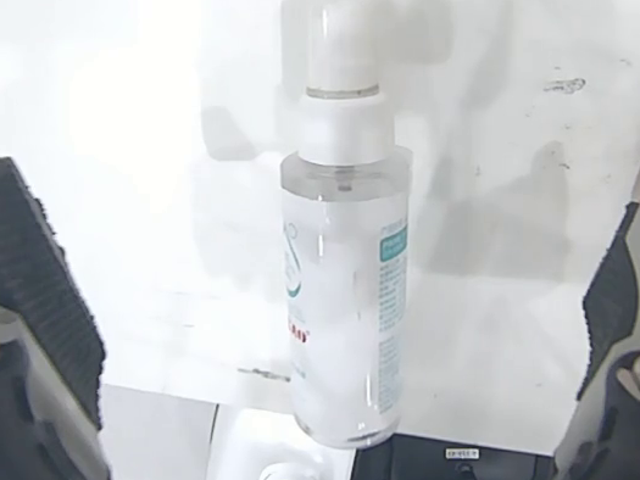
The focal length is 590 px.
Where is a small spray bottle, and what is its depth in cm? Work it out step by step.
Pixel: (350, 176)
Edges: (284, 218), (406, 218)
Size in the image = 406 - 284 = 122 px
Physical size ~ 3.6 cm
Depth = focal length * physical size / size in the image = 590 * 3.6 / 122 = 17.4 cm
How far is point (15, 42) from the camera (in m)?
0.183
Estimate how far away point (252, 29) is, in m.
0.182
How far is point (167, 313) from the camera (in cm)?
21.7
